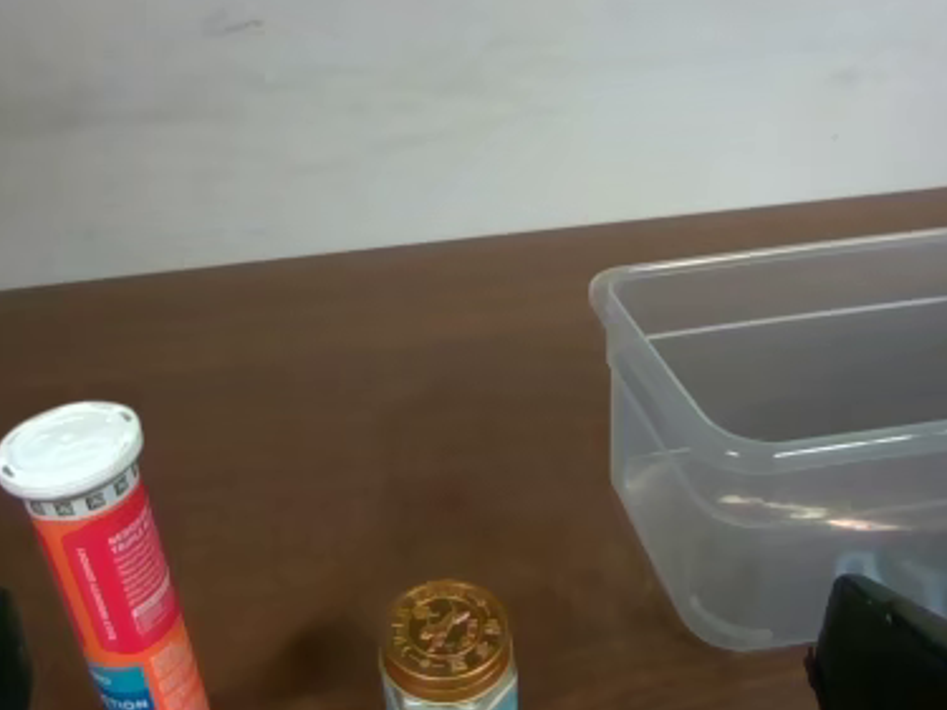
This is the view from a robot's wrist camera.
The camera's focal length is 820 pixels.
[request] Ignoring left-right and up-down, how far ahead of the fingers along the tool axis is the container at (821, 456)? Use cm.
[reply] That'd be 13.5 centimeters.
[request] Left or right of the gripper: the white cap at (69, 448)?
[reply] Left for the white cap at (69, 448).
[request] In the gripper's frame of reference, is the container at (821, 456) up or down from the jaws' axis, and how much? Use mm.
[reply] In the tool frame, the vertical correction needed to align with the container at (821, 456) is 69 millimeters down.
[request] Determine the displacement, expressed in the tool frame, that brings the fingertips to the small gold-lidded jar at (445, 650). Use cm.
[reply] The hand-frame displacement from the fingertips to the small gold-lidded jar at (445, 650) is 0.6 centimeters to the right, 11.6 centimeters down and 10.4 centimeters forward.
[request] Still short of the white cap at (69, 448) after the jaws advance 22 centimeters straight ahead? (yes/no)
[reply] no
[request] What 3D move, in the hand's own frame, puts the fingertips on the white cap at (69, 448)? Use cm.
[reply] Using the gripper's own axes, the move from the fingertips to the white cap at (69, 448) is 8.6 centimeters to the left, 3.9 centimeters down and 9.4 centimeters forward.
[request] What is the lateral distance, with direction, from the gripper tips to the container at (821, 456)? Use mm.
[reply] Roughly 119 millimeters to the right for the container at (821, 456).
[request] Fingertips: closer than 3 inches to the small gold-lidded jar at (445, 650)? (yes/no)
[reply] no
